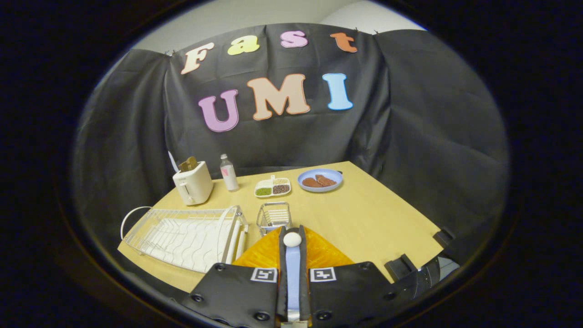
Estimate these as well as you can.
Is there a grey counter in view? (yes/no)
No
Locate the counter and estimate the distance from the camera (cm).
<377, 218>, 38.6 cm
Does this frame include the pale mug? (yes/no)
No
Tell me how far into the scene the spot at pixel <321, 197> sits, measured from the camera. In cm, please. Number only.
55.0
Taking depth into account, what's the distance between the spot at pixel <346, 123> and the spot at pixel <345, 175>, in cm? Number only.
40.7
